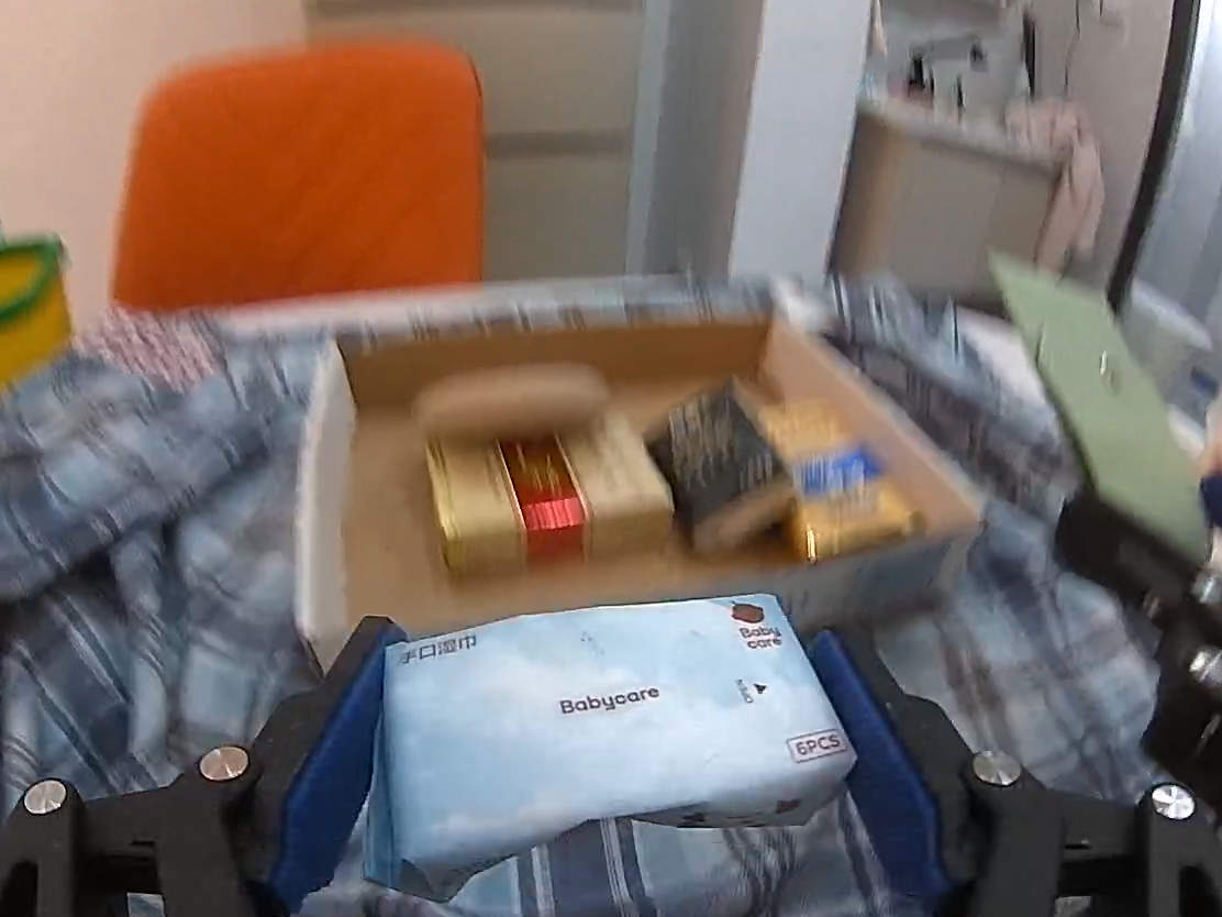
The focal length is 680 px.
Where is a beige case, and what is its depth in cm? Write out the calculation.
Location: (509, 400)
Endpoints: (414, 415), (610, 392)
Apparent size = √((610 - 414)² + (415 - 392)²) = 197 px
True size ≈ 8.1 cm
Depth = focal length · true size / apparent size = 680 · 8.1 / 197 = 28.0 cm
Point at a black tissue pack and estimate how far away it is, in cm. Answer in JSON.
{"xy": [723, 466], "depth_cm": 27.0}
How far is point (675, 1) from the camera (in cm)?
132.6
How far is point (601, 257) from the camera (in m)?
1.146
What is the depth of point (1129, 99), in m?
1.280
